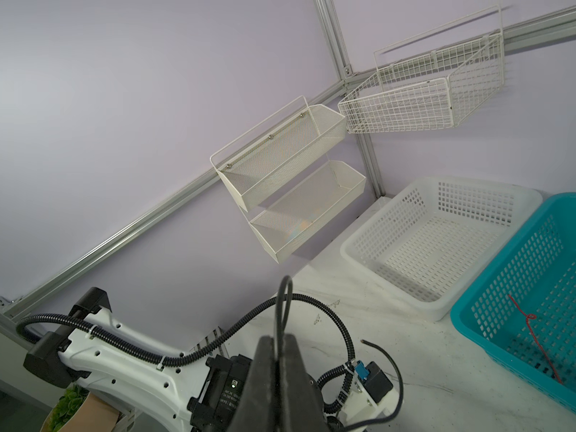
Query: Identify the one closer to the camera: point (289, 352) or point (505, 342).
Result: point (289, 352)
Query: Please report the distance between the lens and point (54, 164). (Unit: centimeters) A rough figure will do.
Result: 48 centimeters
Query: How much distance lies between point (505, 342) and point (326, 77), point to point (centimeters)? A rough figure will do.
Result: 71 centimeters
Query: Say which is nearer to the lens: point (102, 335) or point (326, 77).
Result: point (102, 335)
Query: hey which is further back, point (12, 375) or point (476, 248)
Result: point (12, 375)
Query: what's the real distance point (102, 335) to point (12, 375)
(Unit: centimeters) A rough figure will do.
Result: 77 centimeters
